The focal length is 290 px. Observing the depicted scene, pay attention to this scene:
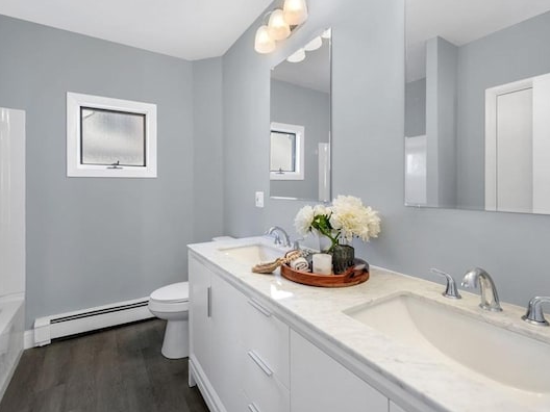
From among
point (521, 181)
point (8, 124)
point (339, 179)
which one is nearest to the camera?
point (521, 181)

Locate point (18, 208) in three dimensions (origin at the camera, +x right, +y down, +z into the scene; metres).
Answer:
(-1.92, 0.02, 2.10)

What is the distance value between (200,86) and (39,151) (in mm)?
1461

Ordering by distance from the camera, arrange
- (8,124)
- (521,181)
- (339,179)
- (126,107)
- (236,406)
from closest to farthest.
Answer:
(521,181)
(236,406)
(339,179)
(8,124)
(126,107)

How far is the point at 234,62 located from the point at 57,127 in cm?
153

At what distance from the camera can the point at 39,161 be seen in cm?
217

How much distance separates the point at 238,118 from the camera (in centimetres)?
240

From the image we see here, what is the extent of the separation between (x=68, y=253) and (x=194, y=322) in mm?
1388

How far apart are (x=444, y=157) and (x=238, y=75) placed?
190 cm

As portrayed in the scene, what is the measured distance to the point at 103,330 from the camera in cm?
243

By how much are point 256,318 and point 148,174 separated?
207 centimetres

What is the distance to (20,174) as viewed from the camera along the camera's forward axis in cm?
210

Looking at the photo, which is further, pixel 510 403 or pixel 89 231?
pixel 89 231

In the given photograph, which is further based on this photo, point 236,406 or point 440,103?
point 236,406

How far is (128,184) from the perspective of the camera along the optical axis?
8.35 ft

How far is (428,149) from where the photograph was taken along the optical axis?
1.06 meters

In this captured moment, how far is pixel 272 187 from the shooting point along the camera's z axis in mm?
1970

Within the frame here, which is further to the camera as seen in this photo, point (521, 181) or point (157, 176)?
point (157, 176)

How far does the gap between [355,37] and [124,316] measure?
2.73m

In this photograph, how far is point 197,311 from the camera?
163cm

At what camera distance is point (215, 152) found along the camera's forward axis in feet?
8.94

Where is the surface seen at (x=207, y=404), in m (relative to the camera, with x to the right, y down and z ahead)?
(-0.36, 1.06, 1.53)

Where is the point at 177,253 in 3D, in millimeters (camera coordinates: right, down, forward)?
(-959, 463, 2792)
